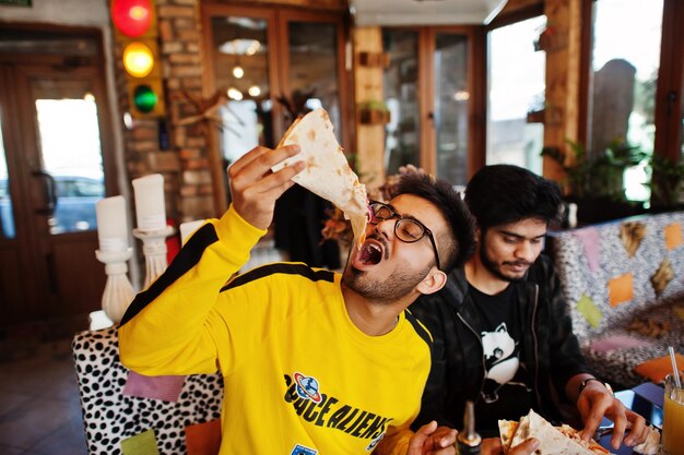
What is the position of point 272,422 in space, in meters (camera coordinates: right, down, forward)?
(-0.17, 0.47, 1.11)

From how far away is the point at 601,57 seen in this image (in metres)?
4.28

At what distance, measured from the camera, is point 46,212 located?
14.6 feet

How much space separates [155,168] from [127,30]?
122 cm

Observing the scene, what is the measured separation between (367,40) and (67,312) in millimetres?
4129

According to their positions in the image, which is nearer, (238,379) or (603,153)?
(238,379)

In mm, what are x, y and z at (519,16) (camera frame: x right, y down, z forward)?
(1858, -2207, 4812)

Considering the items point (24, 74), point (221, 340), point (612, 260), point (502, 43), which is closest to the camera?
point (221, 340)

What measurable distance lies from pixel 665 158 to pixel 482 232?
295 centimetres

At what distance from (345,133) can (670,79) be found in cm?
294

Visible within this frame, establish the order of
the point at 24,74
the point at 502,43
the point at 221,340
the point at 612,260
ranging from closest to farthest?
1. the point at 221,340
2. the point at 612,260
3. the point at 24,74
4. the point at 502,43

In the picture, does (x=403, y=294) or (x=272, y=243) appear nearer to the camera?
(x=403, y=294)

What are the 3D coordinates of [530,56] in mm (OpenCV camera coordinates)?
(1957, -1781, 4773)

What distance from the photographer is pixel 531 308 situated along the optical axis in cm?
173

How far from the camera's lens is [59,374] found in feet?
11.5

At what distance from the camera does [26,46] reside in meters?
4.21

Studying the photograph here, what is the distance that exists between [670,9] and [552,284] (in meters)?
3.35

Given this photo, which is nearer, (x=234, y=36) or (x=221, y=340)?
(x=221, y=340)

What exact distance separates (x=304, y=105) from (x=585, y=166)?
102 inches

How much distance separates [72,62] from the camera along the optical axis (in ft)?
14.3

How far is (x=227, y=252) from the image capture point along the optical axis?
0.89 metres

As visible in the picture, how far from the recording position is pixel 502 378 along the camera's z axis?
1673mm

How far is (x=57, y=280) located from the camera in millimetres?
4520
